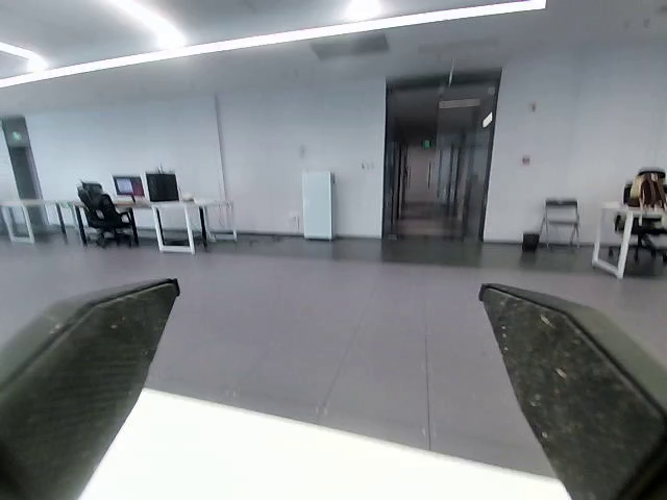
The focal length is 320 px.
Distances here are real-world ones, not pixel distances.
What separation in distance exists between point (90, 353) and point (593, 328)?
0.100 m

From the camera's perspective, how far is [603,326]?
2.46 inches

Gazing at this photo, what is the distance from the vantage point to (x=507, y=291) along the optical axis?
0.087 metres

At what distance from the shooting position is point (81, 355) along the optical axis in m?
0.061

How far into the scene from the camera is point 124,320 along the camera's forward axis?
7.5 centimetres

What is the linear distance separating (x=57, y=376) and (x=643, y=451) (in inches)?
3.76

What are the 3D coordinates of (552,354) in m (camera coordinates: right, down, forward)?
(0.048, 0.019, 0.069)

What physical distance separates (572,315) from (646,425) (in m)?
0.024

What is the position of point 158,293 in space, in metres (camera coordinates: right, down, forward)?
(-0.049, 0.007, 0.091)

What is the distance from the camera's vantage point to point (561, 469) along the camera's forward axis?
0.219 feet

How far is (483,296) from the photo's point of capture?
99 mm

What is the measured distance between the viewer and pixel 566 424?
6.5 centimetres

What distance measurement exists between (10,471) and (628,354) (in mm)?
102

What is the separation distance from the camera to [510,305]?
85 millimetres

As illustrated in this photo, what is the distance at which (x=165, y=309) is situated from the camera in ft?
0.307

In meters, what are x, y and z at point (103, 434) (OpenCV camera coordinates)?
(-0.048, 0.035, 0.066)
